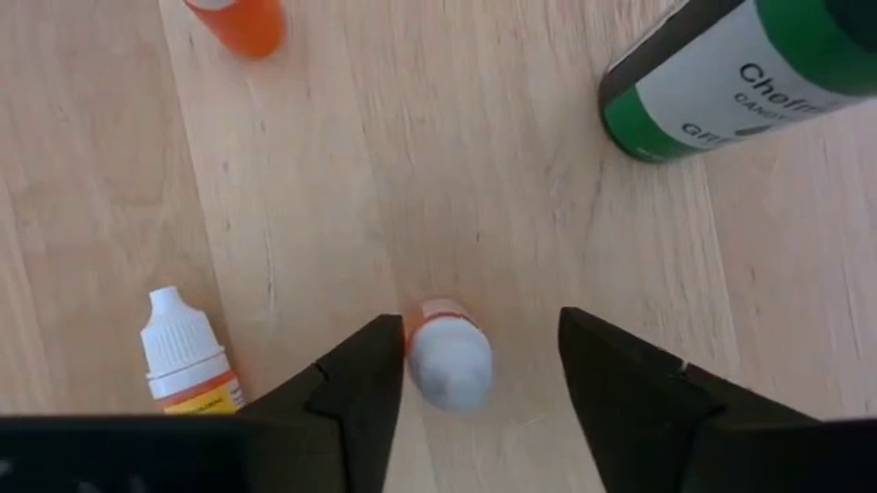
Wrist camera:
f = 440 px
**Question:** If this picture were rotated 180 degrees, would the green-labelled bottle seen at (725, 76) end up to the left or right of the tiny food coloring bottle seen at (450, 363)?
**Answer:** Left.

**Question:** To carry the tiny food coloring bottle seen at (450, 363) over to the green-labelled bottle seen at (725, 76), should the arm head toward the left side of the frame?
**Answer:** No.

